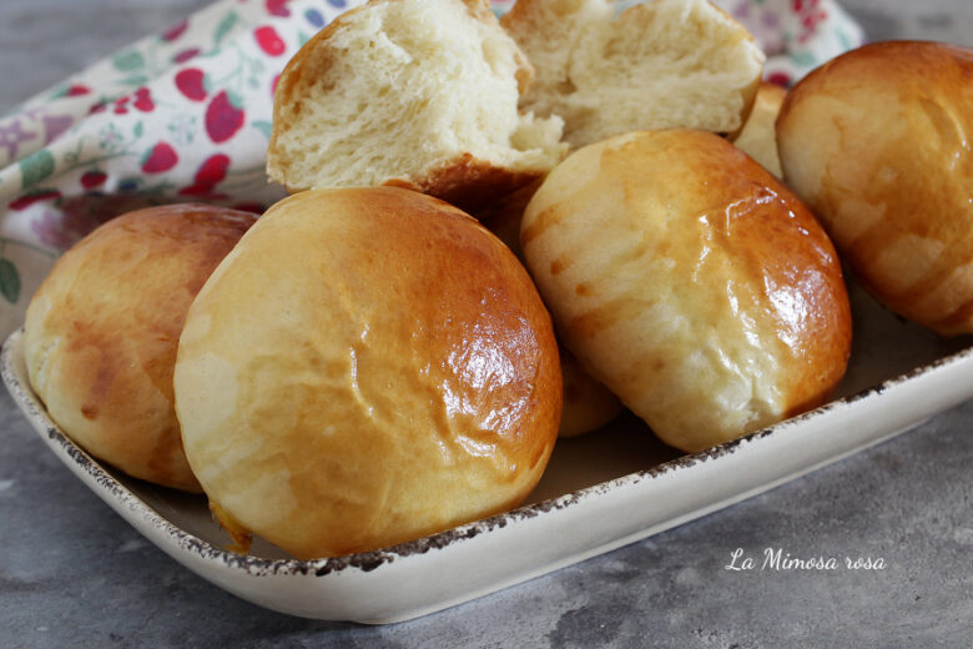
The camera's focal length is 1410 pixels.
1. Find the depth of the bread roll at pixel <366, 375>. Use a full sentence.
From the lens, the bread roll at pixel <366, 375> is about 31.1 cm away.
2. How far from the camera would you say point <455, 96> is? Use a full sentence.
The distance between the camera and point <455, 96> comes out to 37.8 cm.
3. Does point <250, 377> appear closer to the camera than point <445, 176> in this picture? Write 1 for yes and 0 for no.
1
